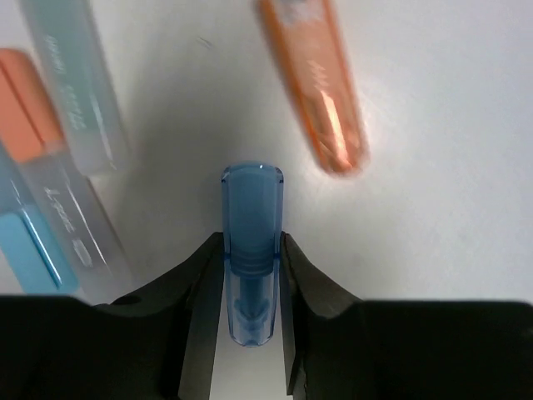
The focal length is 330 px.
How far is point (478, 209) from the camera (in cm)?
15.6
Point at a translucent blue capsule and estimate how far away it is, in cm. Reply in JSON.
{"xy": [251, 217], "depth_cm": 13.7}
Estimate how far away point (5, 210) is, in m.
0.14
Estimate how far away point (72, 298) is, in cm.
3.6
